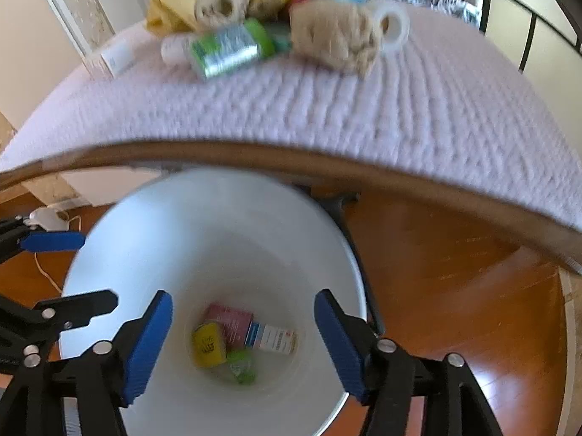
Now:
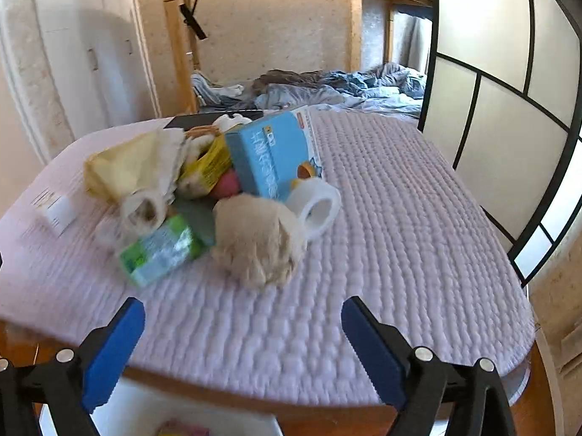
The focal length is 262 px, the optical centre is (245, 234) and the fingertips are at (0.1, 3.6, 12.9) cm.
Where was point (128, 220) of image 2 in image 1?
[202, 14]
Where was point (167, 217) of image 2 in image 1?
[241, 20]
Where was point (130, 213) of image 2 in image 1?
[204, 7]
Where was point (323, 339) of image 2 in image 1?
[415, 114]
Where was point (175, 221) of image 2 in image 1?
[249, 25]
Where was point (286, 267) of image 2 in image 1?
[368, 48]
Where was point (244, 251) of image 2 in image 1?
[325, 27]
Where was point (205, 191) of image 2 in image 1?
[280, 2]
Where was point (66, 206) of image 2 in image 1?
[123, 49]
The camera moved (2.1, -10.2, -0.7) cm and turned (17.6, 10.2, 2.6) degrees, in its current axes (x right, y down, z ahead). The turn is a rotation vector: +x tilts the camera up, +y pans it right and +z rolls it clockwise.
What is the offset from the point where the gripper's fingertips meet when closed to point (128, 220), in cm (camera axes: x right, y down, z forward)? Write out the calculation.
In image 1: (202, 14)
Lens distortion: too large to triangulate
Depth ≈ 18.3 cm
Right of the camera ≈ -8.8 cm
Down from the camera ≈ -1.0 cm
From the fingertips = (right, down, depth) − fingertips = (-8.8, -1.0, 18.3) − (0.1, 3.6, 12.9) = (-8.9, -4.6, 5.4) cm
Would closing now pinch that exact spot? no
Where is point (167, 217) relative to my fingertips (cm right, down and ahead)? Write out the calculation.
In image 1: (241, 20)
Lens distortion: too large to triangulate
Depth ≈ 21.1 cm
Right of the camera ≈ -6.5 cm
Down from the camera ≈ -1.4 cm
From the fingertips = (right, down, depth) − fingertips = (-6.5, -1.4, 21.1) − (0.1, 3.6, 12.9) = (-6.6, -5.0, 8.2) cm
Would closing now pinch that exact spot? no
